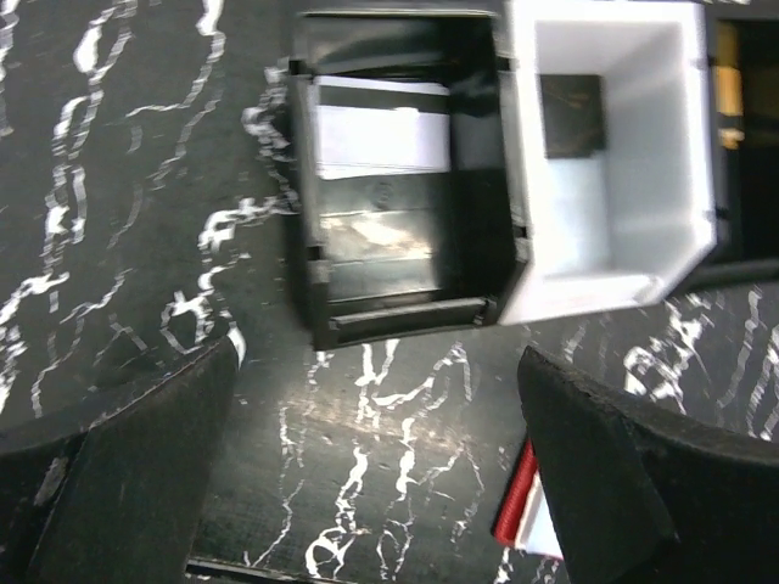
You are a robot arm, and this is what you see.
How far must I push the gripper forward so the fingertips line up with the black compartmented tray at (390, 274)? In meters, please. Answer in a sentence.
Looking down the gripper's axis, the fingertips are behind the black compartmented tray at (390, 274) by 0.134 m.
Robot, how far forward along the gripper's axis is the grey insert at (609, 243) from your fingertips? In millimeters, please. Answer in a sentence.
Measured along the approach axis, the fingertips are short of the grey insert at (609, 243) by 177 mm.
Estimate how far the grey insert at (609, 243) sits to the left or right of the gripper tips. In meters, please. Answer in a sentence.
The lateral offset of the grey insert at (609, 243) from the gripper fingertips is 0.171 m to the right.
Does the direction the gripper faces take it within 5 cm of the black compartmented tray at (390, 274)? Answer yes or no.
no
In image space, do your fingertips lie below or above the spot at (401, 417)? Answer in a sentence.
In the 2D image, the fingertips are above the spot at (401, 417).
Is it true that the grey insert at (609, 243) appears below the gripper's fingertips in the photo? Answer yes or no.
No.
